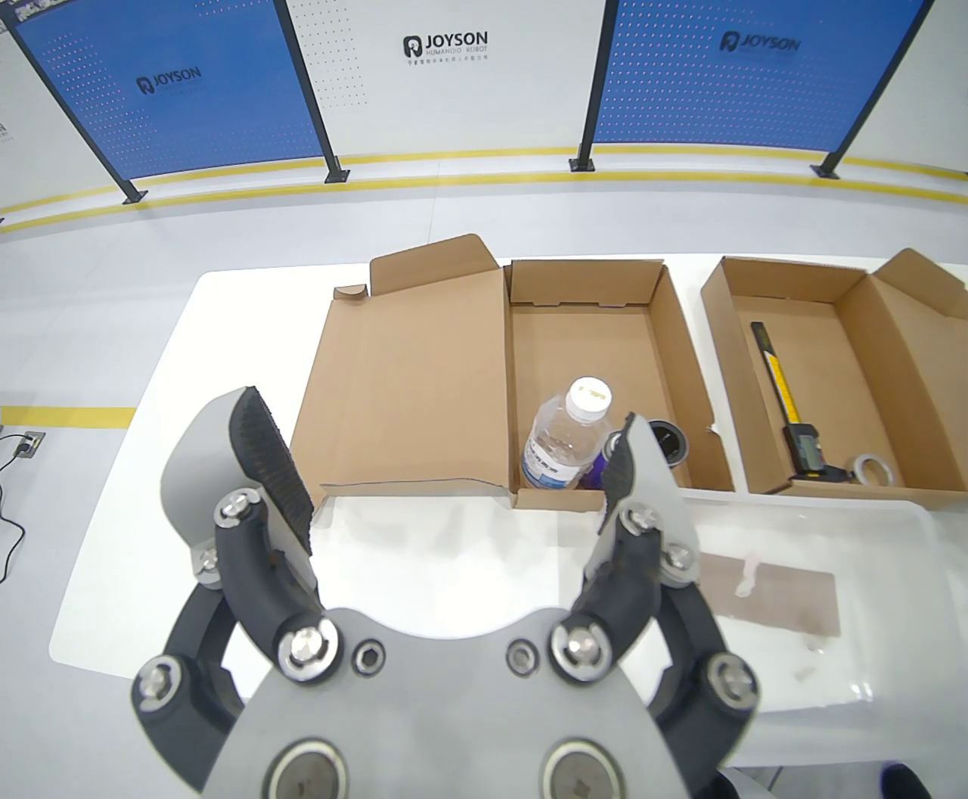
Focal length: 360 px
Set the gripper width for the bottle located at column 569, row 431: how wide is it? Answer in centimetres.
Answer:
5.9 centimetres.
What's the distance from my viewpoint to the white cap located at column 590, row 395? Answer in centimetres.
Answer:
26.3 centimetres.
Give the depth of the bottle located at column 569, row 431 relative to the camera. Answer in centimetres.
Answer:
28.8 centimetres.
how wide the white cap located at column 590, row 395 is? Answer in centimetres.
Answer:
3.1 centimetres.
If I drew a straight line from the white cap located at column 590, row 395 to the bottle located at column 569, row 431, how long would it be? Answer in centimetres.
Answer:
3.8 centimetres.
